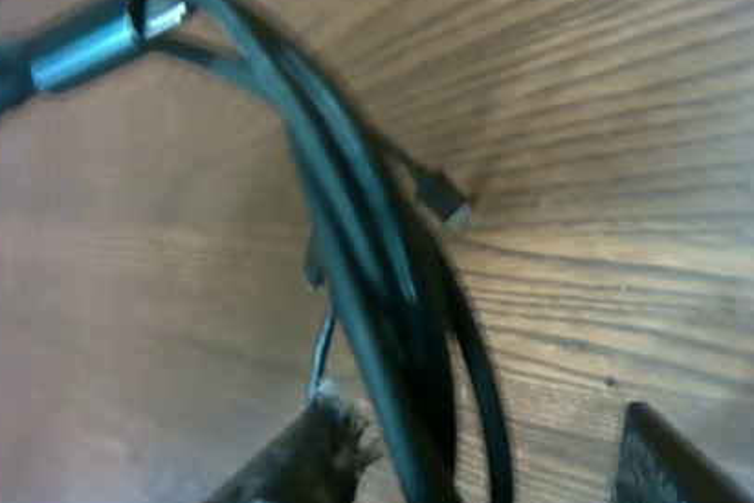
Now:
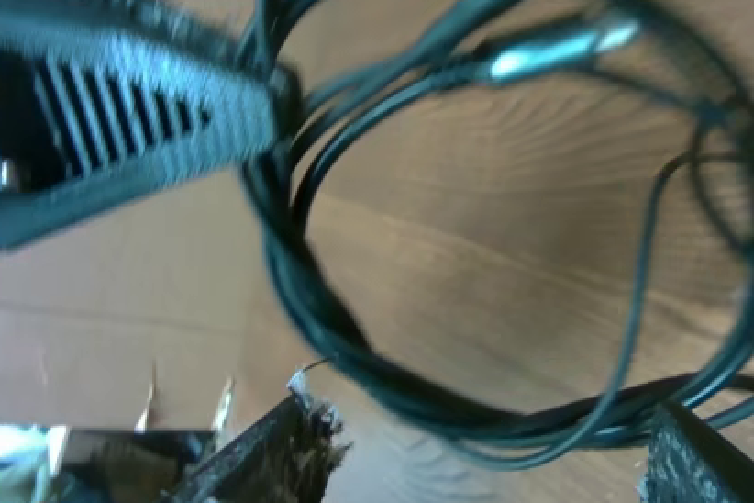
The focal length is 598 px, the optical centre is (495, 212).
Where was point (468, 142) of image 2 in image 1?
[151, 116]
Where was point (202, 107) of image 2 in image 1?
out of view
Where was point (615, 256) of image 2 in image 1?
[300, 201]
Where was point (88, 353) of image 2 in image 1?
out of view
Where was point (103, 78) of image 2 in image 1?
out of view
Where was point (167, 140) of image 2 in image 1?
moved
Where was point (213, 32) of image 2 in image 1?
moved
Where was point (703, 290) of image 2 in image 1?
hidden
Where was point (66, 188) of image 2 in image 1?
moved
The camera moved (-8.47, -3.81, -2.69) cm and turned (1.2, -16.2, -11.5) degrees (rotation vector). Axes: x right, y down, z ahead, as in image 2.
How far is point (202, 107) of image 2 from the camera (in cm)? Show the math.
Match in image 1: out of view, so can't triangulate
Depth by eye ≈ 13.2 cm
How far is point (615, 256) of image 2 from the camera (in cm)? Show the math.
Match in image 1: (300, 201)
Lens distortion: small
Corrected for the turn = (300, 201) rotated by (-1.2, 16.2, 11.5) degrees = (479, 193)
Shift in x = 479 − 615 = -136 px
Pixels from centre = 479 − 495 = -16 px
Depth = (focal length × move right − pixels from centre × move ahead) ÷ shift = (598 × (-8.47) − (-16) × (-2.69)) ÷ (-136) = (-5065.06 − 43.04) ÷ (-136) = -5108.1 ÷ (-136) = 37.6 cm
